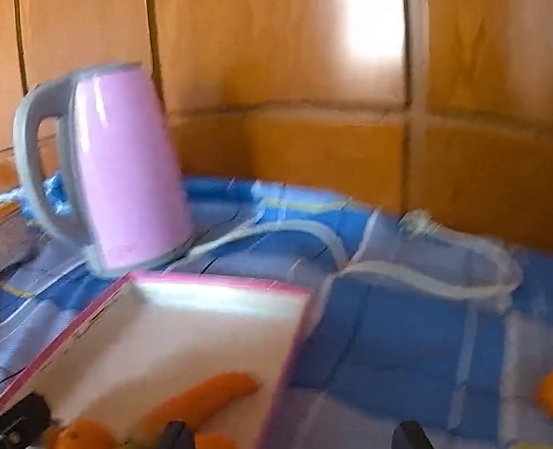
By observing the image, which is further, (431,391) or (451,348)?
(451,348)

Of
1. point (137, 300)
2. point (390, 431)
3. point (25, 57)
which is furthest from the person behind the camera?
point (25, 57)

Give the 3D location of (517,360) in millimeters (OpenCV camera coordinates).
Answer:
(196, 100, 267)

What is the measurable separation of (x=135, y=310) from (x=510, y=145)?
0.466 metres

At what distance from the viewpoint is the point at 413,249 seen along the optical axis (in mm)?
444

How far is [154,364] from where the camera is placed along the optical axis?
0.946ft

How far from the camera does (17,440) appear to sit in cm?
12.1

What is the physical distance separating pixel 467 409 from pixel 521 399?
0.161 ft

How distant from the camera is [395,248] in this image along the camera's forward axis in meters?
0.450

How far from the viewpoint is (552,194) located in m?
0.420

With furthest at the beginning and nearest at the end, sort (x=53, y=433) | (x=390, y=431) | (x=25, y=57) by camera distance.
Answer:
(x=25, y=57) → (x=390, y=431) → (x=53, y=433)

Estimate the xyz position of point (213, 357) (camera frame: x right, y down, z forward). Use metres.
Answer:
(-0.049, 0.101, 0.292)

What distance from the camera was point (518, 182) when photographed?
17.18 inches

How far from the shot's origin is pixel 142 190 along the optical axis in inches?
16.60

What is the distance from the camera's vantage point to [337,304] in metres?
0.343

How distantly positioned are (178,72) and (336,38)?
0.246 m

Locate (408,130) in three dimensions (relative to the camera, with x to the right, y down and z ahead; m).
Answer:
(0.164, -0.126, 0.481)

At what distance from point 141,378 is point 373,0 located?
1.577ft

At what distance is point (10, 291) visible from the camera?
459mm

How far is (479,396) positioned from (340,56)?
419 mm

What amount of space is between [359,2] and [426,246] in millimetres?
317

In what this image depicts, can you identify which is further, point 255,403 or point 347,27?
point 347,27

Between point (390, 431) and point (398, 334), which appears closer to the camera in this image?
point (390, 431)
